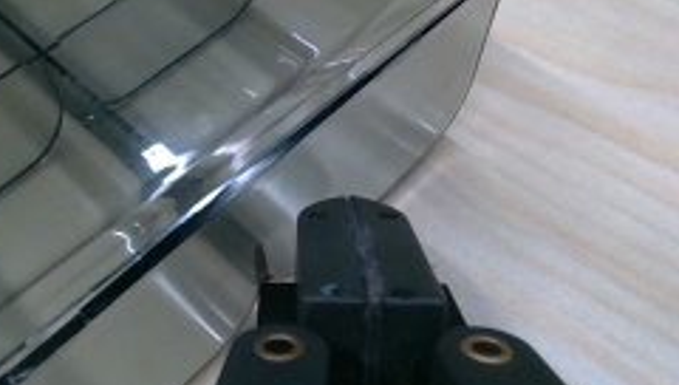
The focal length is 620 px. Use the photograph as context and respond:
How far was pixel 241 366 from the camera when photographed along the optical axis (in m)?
0.065

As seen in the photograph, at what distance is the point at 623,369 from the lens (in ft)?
0.376

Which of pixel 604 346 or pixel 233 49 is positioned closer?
pixel 604 346

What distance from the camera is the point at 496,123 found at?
14.4 centimetres

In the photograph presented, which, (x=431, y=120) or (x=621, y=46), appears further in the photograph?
(x=621, y=46)

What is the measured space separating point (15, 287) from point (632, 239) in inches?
4.79

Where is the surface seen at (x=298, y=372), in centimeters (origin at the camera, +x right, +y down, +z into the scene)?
(-0.4, 1.9, 6.4)

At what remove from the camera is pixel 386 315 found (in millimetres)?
74

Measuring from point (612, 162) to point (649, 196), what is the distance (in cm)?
1.0

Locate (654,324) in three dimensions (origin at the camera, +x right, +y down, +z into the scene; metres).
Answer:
(0.058, 0.025, 0.119)

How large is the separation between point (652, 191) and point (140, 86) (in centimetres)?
11.9

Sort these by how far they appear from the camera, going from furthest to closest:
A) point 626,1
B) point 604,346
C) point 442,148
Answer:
point 626,1
point 442,148
point 604,346

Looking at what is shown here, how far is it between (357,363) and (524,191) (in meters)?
0.074

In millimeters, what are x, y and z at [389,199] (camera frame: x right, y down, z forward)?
(10, 2, 133)

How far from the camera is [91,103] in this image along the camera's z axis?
0.146 m

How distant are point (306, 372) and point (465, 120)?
93 millimetres

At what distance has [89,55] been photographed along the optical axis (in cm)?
15.4

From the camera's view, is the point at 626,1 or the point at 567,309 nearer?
the point at 567,309

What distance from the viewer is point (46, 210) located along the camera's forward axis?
130mm

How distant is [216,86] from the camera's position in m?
0.149

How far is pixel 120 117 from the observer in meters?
0.144

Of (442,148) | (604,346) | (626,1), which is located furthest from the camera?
(626,1)
